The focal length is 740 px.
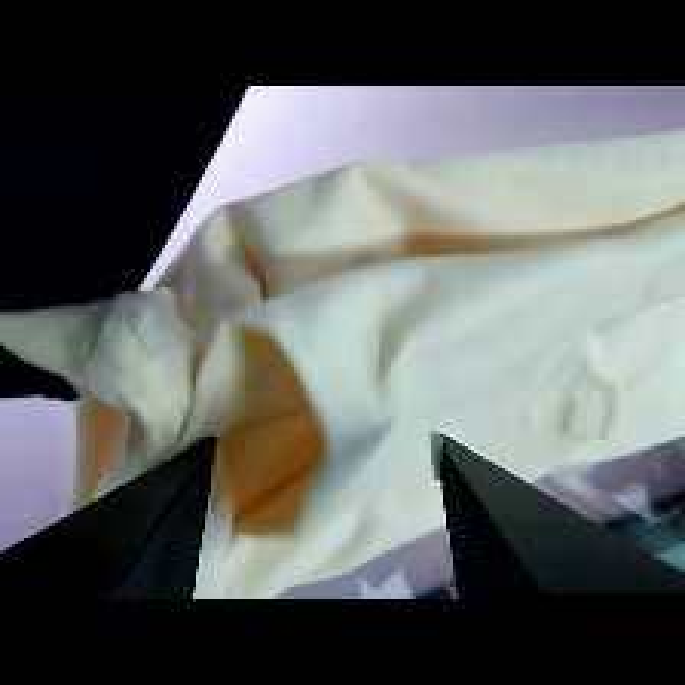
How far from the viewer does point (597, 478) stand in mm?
421

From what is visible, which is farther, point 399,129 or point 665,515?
point 665,515

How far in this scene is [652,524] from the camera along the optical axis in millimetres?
478

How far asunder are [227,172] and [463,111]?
7.4 centimetres

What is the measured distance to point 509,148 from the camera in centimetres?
22.7

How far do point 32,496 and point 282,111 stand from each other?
119 millimetres

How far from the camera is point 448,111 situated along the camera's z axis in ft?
0.71

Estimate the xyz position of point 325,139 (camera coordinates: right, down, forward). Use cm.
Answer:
(0.2, -6.1, 20.6)

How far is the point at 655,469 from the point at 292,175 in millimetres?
334

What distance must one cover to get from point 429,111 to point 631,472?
0.986ft

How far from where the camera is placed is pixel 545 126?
0.23 meters

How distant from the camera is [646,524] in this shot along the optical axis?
47.6 centimetres

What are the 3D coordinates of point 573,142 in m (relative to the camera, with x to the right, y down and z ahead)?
(0.083, -0.069, 0.240)

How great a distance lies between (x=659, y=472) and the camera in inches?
17.44

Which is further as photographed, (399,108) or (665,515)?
(665,515)

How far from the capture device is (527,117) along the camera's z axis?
22.9cm

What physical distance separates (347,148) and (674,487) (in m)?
0.36

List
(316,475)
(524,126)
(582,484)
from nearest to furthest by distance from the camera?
(316,475), (524,126), (582,484)

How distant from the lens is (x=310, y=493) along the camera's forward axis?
6.48 inches

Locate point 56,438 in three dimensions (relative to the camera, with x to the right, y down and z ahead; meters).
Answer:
(-0.081, 0.026, 0.228)

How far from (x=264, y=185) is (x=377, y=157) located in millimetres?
35

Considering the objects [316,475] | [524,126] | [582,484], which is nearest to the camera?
[316,475]

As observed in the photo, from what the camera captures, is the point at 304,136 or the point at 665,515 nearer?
the point at 304,136
